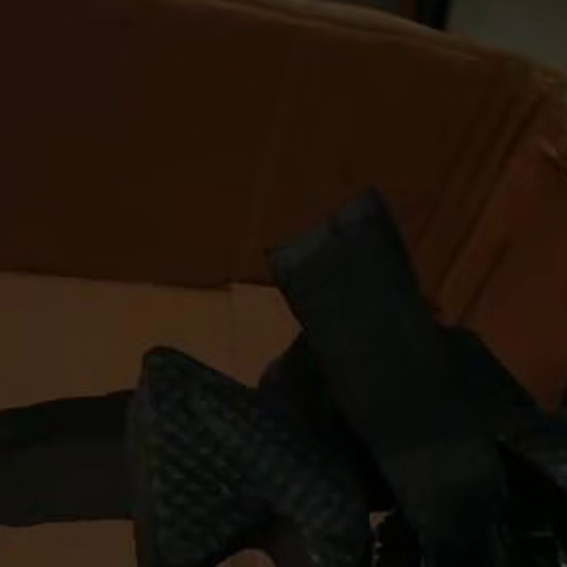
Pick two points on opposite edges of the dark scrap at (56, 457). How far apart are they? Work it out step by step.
Physical span ~ 2.3 cm
Opposite edges: (52, 401), (61, 521)
Span in the image = sqrt((61 - 52)**2 + (521 - 401)**2) = 120 px
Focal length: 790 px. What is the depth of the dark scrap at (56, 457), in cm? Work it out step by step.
Distance from the camera = focal length * physical span / span in the image = 790 * 2.3 / 120 = 15.1 cm
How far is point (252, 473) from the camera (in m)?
0.116
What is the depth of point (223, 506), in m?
0.114
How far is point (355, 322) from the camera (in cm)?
11.3
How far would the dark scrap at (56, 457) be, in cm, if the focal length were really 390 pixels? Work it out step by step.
Distance from the camera = focal length * physical span / span in the image = 390 * 2.3 / 120 = 7.5 cm
